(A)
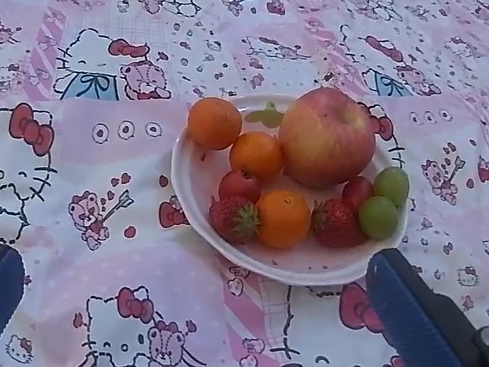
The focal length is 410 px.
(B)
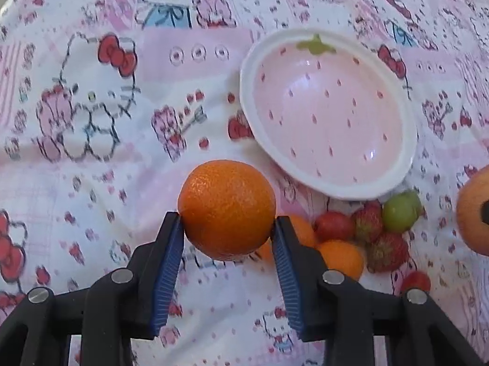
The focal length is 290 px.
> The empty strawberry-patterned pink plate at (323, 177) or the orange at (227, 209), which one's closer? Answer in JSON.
{"value": "orange"}
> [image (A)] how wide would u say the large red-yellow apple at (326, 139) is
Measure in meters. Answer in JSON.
{"value_m": 0.078}
